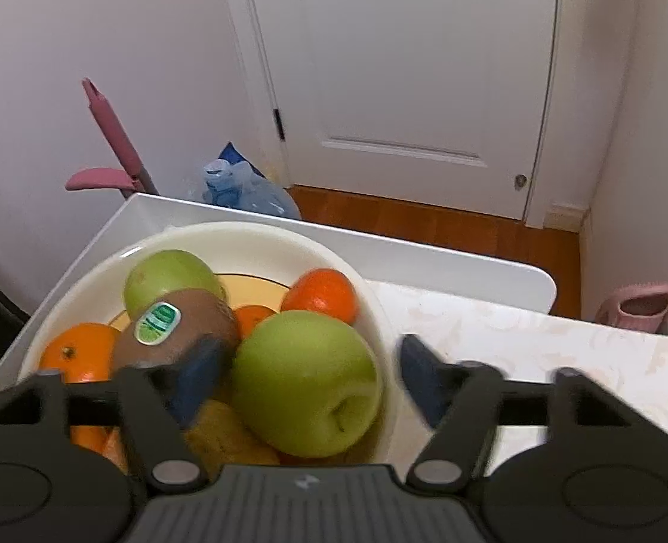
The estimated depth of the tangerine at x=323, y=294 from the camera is 198mm.
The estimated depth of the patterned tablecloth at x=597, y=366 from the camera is 206mm.
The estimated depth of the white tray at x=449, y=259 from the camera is 226mm.
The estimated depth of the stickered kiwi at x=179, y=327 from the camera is 170mm.
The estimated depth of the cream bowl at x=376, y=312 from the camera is 209mm.
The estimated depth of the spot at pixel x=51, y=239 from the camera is 690mm.
